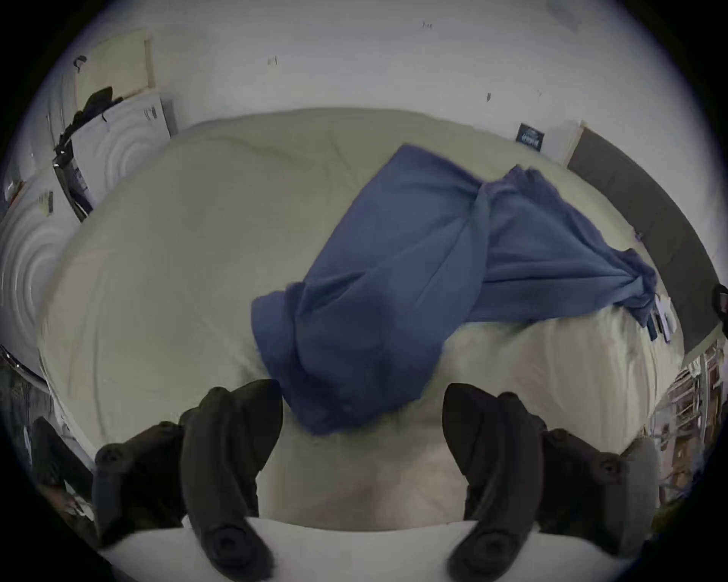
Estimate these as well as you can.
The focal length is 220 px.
between point (534, 381) and point (370, 238) which is further from camera
Answer in a sentence.
=> Point (370, 238) is further away.
Is it point (219, 144) or point (224, 248) that's farther from the camera? Answer in a sentence.
=> I think point (219, 144).
I'd like the distance from the camera to point (534, 342). Tell me briefly.
=> About 13.8 cm.
I'd like the distance from the camera to point (284, 235). Tell me briefly.
=> About 18.7 cm.
Between point (284, 235) and point (534, 342), what's the distance? Tell me briefly.
=> Straight line: 23.9 cm.
How far do you reckon point (370, 238) is from point (534, 381)? Tell me briefly.
=> ~18.4 cm
Can you measure point (477, 283) to point (224, 248)? Tell me briefly.
=> Roughly 23.4 cm in a straight line.
